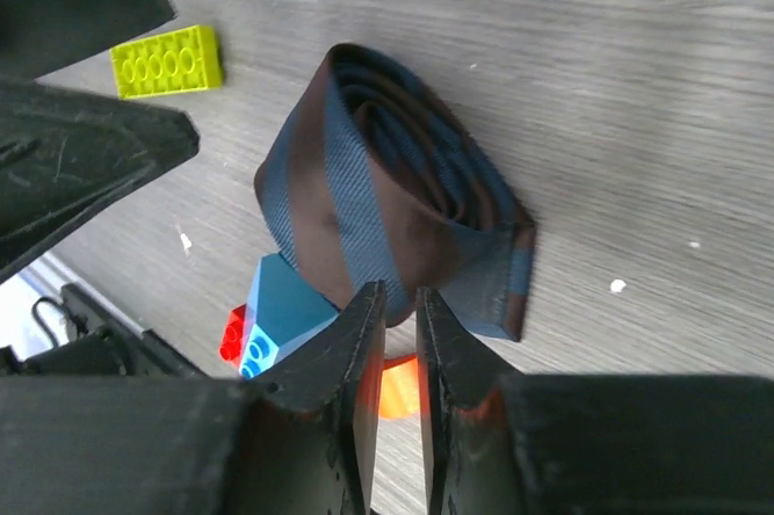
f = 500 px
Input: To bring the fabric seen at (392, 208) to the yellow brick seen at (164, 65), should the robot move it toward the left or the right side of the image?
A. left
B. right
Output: A
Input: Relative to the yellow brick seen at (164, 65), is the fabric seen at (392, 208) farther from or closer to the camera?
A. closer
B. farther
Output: A
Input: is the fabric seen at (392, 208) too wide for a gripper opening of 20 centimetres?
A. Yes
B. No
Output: B
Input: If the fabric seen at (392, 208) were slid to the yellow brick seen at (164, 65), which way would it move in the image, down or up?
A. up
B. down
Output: A
